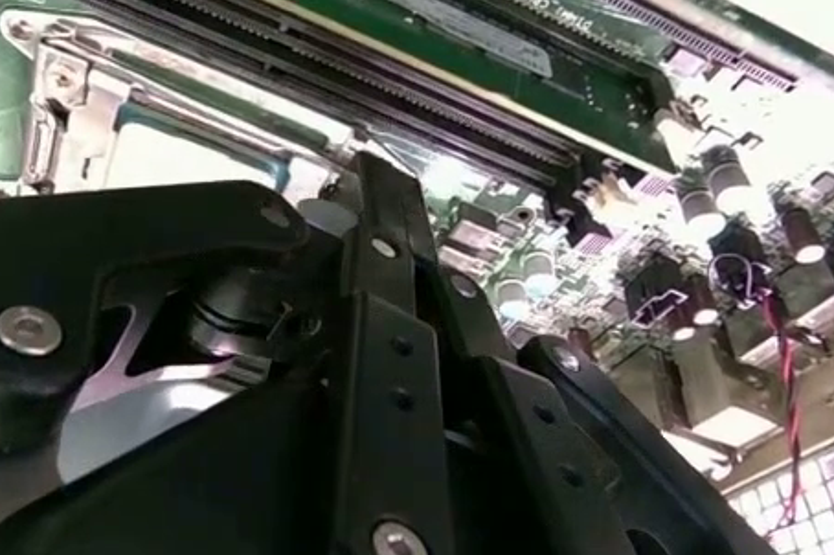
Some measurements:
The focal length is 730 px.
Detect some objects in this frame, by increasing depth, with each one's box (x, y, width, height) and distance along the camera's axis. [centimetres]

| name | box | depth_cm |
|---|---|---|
| cylindrical capacitor | [707, 151, 46, 64] | 16.1 |
| cylindrical capacitor | [678, 186, 48, 57] | 16.7 |
| cylindrical capacitor | [781, 208, 46, 57] | 16.7 |
| red and black wire | [761, 292, 42, 246] | 16.8 |
| cylindrical capacitor | [683, 274, 37, 53] | 18.4 |
| cylindrical capacitor | [520, 252, 38, 49] | 18.8 |
| cylindrical capacitor | [665, 303, 31, 39] | 19.0 |
| cylindrical capacitor | [494, 279, 37, 43] | 19.7 |
| cylindrical capacitor | [566, 327, 31, 35] | 21.1 |

